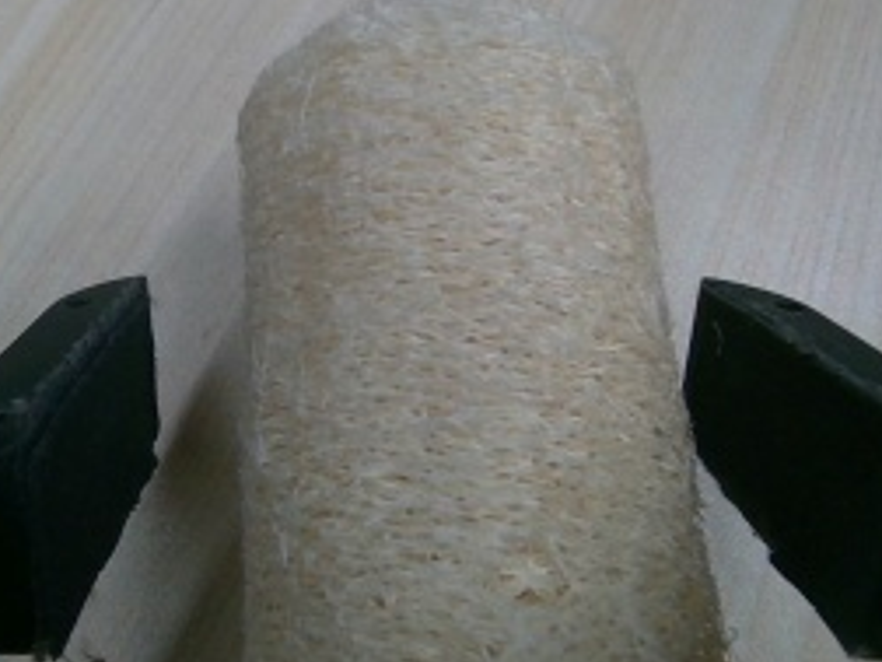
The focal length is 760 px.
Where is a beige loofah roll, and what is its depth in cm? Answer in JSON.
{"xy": [474, 548], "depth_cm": 6.2}
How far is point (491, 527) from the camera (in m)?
0.063
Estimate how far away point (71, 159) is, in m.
0.127
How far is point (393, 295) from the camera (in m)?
0.069
